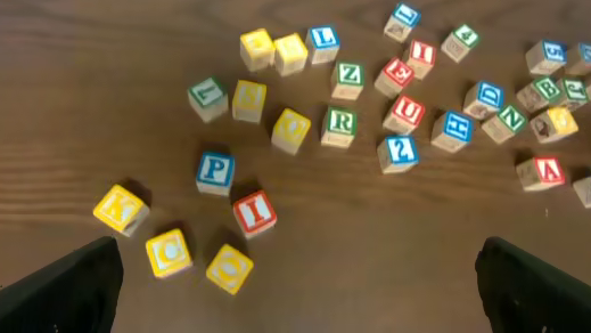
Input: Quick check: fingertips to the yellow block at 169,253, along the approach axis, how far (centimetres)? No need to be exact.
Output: 16 centimetres.
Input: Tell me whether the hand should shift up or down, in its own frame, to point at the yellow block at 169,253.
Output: Down.
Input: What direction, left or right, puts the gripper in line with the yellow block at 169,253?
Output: Left.
